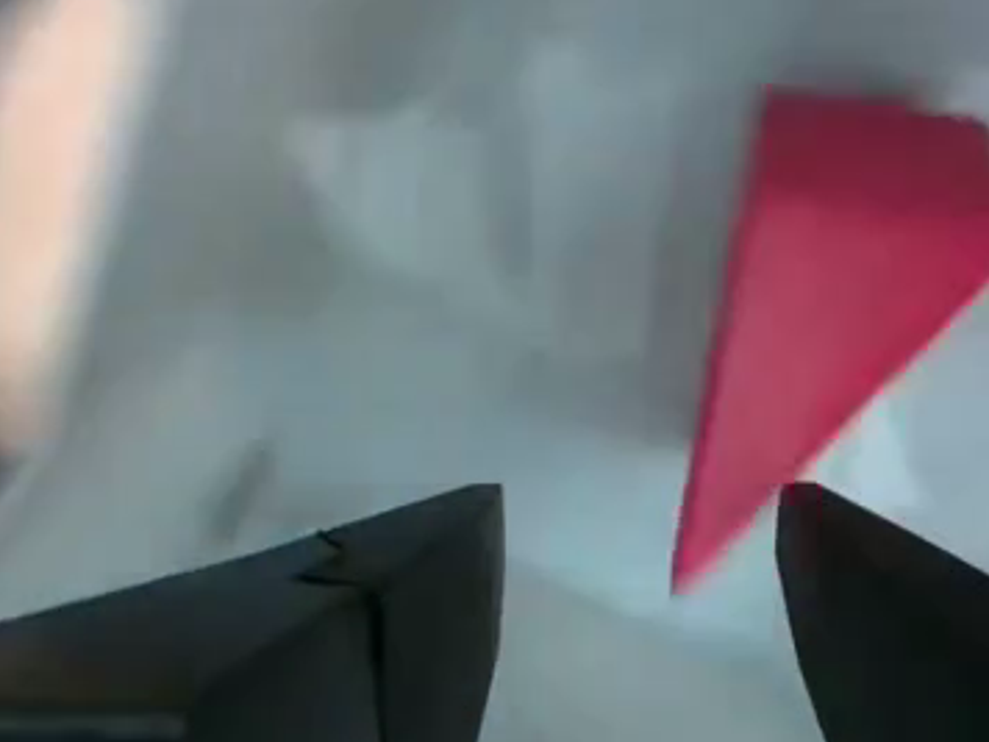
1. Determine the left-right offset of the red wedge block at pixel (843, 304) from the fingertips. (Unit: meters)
0.020 meters to the right.
